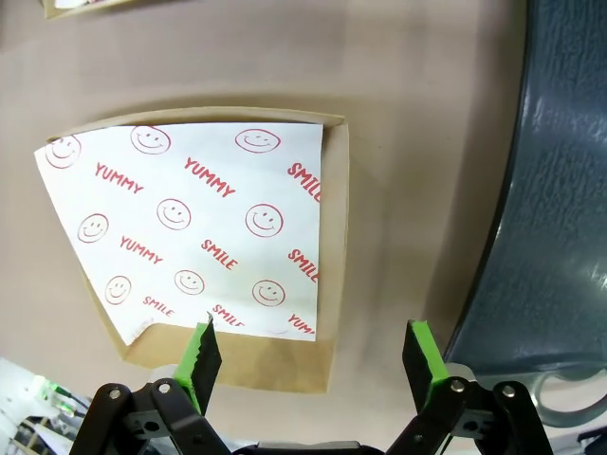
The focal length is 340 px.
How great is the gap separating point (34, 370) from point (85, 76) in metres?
0.34

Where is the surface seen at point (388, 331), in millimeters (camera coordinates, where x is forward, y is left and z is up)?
(185, -45, -54)

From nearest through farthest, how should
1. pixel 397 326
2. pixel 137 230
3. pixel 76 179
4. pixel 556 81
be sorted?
pixel 556 81 < pixel 76 179 < pixel 137 230 < pixel 397 326

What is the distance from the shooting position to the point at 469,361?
0.19 m

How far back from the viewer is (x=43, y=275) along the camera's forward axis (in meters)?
0.20

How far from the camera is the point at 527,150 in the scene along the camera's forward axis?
0.12 m

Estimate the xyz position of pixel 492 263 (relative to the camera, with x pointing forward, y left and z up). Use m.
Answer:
(0.153, -0.091, -0.014)

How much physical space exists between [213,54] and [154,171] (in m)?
0.06

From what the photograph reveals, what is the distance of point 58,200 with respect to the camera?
125 millimetres

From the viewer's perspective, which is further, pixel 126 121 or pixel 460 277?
pixel 460 277

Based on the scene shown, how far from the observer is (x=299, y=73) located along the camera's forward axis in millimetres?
127

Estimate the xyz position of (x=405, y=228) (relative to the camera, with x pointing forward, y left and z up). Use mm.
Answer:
(155, -45, 3)

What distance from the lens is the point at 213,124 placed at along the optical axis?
0.406ft

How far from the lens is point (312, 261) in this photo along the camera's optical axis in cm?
16.5

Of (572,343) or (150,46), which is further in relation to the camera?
(572,343)

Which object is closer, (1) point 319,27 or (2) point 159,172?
(1) point 319,27

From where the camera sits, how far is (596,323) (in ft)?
0.55

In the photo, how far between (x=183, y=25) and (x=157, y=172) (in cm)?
6.6

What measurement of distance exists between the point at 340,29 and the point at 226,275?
0.13 meters

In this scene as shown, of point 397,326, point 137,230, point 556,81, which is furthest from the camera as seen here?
point 397,326

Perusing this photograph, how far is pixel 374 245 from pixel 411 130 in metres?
0.06

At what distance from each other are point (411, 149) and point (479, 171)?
33 millimetres

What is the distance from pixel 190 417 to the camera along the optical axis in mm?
78
